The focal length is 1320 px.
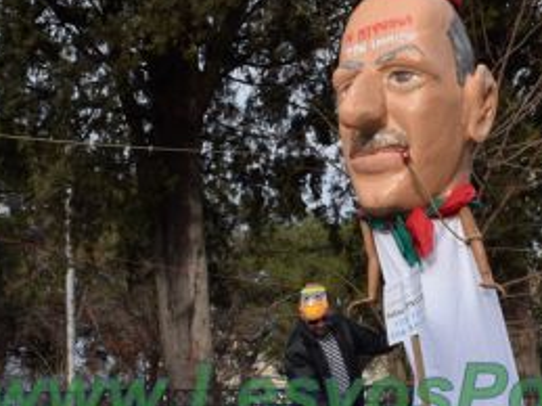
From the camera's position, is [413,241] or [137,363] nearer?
[413,241]

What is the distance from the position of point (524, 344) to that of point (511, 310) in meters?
0.56

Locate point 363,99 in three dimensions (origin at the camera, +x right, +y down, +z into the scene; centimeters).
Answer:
(72, -81, 1035)

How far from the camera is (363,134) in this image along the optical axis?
10.5 m

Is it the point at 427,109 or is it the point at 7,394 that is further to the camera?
the point at 7,394

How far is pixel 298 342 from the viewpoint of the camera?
891 cm

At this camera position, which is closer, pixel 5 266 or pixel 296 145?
pixel 296 145

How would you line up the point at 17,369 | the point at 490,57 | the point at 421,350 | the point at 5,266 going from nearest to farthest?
1. the point at 421,350
2. the point at 490,57
3. the point at 5,266
4. the point at 17,369

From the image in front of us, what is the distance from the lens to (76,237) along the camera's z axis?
16.2 m

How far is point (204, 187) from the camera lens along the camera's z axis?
58.9 feet

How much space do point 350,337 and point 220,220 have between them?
33.2 feet

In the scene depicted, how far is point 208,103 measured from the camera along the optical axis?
1674 centimetres

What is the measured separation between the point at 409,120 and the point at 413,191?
1.84 ft

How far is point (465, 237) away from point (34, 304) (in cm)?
2214

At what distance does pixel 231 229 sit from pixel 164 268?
10.5 feet

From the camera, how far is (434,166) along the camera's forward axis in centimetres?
1028

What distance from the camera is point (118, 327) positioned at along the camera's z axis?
31.3m

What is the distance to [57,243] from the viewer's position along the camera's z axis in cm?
1650

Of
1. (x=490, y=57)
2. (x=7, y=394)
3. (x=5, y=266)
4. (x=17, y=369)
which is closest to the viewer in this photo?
(x=7, y=394)

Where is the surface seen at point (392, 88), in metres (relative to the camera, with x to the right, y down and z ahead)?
(0.95, -0.89, 10.34)

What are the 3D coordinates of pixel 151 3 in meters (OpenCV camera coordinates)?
(-1.22, -2.06, 13.97)

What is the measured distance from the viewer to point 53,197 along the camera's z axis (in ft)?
49.9

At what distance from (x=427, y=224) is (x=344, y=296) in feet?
48.2
